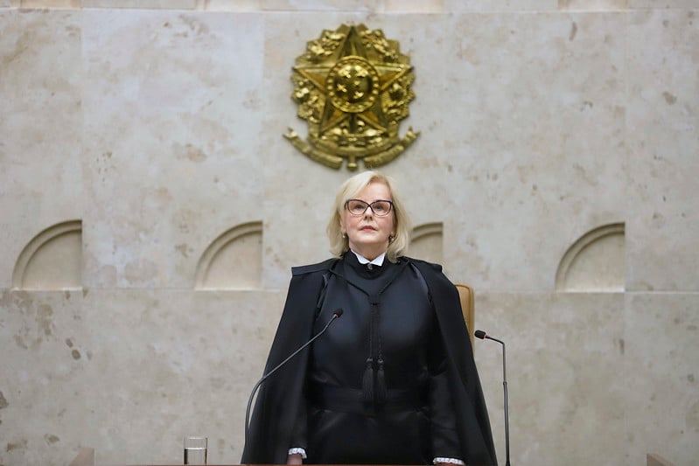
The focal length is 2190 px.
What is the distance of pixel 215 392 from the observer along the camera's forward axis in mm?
10109

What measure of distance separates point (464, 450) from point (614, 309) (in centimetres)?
347

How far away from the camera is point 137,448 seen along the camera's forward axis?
10.1 meters

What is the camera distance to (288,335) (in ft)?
22.8

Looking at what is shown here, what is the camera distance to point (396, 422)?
6742 millimetres

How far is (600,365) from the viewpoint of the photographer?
10.0 meters

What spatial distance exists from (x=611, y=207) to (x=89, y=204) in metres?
2.40

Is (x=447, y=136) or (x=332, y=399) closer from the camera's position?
(x=332, y=399)

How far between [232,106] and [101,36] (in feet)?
2.22

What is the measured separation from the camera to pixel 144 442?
10.1m

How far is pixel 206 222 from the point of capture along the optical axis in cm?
1008

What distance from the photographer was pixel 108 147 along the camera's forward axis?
10055 mm

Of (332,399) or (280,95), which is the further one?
(280,95)

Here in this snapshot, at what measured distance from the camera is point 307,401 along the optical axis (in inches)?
272

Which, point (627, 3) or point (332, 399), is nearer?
point (332, 399)

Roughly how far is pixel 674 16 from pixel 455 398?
3673 millimetres

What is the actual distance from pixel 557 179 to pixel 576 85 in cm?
44

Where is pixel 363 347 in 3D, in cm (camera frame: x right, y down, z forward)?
(4, 36, 680)

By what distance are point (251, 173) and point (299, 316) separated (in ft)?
10.4

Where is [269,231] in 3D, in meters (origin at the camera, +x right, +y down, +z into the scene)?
(-0.37, -0.01, 10.08)

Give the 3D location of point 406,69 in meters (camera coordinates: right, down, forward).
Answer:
(0.26, -0.75, 9.99)
